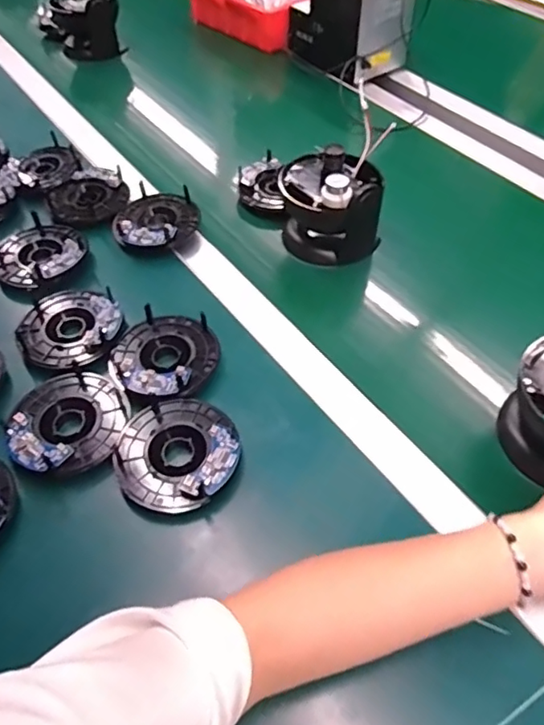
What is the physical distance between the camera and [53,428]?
1.605 feet

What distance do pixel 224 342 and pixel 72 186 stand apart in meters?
0.334

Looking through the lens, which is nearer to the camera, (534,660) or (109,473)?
(534,660)

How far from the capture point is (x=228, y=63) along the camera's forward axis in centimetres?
107.9

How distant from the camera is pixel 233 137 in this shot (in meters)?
1.176

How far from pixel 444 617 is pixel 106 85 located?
3.461 feet

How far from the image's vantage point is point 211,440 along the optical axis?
1.542 feet

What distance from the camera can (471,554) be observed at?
354 millimetres

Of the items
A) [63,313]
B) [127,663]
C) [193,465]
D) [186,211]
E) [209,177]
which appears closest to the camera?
[127,663]

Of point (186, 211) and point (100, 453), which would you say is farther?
point (186, 211)

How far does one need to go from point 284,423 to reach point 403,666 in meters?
0.212

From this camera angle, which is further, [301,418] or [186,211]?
[186,211]

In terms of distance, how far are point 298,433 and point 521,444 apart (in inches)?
7.76

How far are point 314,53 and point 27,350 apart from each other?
820 mm

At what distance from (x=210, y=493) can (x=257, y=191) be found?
1.374 feet

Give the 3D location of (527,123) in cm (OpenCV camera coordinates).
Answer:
(81.9, -76.6, 174.9)

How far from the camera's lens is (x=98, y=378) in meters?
0.524

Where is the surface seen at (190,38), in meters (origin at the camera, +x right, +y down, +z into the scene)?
(-0.159, -0.630, 1.063)

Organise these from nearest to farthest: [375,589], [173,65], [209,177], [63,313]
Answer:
[375,589] → [63,313] → [173,65] → [209,177]

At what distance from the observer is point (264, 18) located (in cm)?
99.9

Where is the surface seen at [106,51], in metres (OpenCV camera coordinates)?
(-0.300, -0.565, 0.995)

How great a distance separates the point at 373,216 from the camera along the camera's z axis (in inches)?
24.60

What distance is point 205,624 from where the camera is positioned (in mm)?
304
